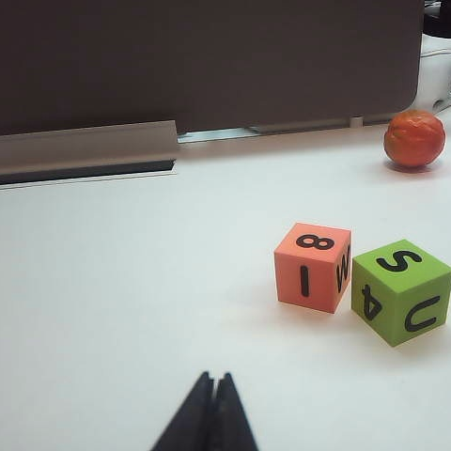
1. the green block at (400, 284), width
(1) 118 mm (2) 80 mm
(2)
